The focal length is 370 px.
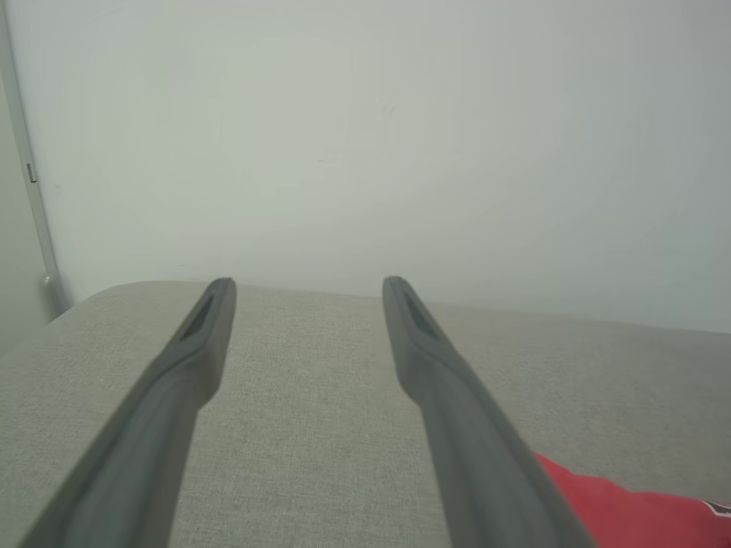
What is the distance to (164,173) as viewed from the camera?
656 mm

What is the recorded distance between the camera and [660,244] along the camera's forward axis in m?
0.721

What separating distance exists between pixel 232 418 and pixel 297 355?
99mm

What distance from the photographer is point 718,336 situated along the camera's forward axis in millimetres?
534

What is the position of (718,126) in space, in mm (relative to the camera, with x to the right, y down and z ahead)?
(578, -242, 641)

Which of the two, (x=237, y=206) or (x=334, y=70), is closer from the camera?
(x=334, y=70)

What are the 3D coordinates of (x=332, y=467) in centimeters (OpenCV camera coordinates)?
(-2.3, 13.7, 26.8)

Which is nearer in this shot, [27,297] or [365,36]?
[365,36]

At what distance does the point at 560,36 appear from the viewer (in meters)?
0.584

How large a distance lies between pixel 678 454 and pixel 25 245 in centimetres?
98.9

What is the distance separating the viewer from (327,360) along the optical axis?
1.241ft

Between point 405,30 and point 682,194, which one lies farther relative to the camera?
point 682,194

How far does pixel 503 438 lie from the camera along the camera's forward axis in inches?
2.57

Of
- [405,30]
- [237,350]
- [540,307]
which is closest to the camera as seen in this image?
[237,350]

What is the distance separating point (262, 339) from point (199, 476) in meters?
0.168

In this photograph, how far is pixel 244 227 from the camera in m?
0.698

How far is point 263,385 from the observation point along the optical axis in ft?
1.093

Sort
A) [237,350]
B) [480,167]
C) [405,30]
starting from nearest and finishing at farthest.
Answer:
[237,350]
[405,30]
[480,167]

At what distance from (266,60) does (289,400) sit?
1.758ft

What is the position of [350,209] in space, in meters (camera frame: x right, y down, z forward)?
(-0.027, -0.118, 0.682)

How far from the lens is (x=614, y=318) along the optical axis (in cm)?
78.0

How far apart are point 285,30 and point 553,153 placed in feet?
1.584

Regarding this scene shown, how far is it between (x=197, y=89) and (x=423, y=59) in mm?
376
